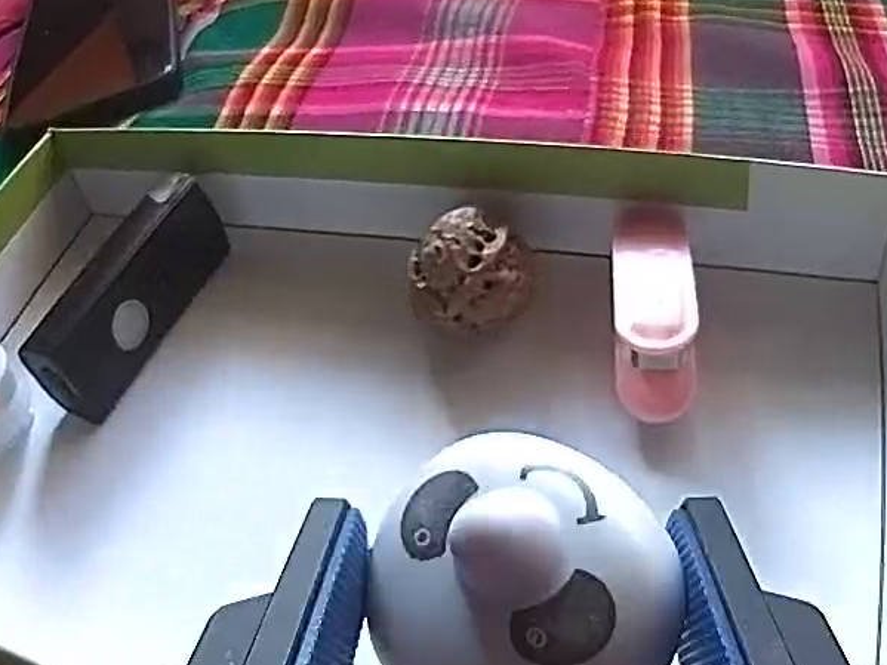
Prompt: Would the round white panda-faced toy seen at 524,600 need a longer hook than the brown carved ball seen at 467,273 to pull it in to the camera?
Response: No

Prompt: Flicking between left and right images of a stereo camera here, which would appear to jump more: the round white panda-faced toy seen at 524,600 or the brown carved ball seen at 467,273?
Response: The round white panda-faced toy

